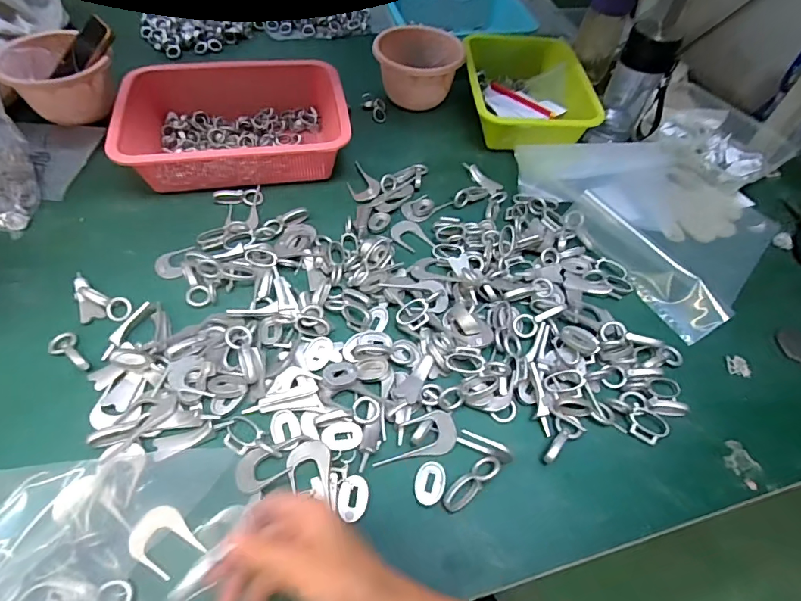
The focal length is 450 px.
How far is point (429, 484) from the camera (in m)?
0.41
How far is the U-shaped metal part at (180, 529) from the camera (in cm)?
37.2
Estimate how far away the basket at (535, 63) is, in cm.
77.6
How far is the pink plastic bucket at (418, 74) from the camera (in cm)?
76.4
